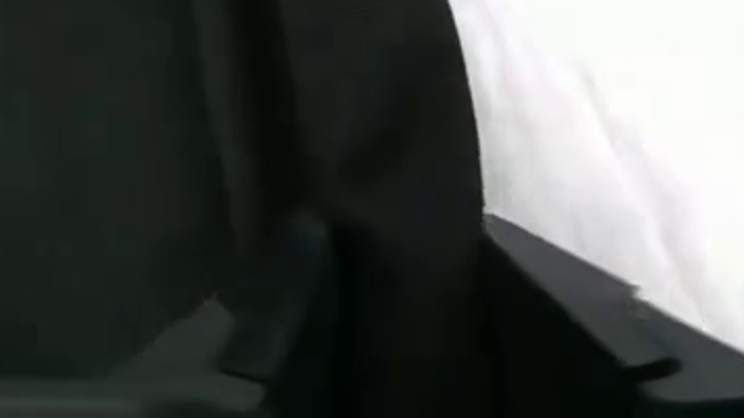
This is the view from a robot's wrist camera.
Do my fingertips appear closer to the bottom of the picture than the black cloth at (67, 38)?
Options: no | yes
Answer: yes
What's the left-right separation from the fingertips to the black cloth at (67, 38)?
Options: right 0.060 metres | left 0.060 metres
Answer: left 0.060 metres
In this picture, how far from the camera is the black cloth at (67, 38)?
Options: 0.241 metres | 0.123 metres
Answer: 0.123 metres
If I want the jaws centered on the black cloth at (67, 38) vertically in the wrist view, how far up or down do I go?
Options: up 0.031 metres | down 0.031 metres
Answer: up 0.031 metres
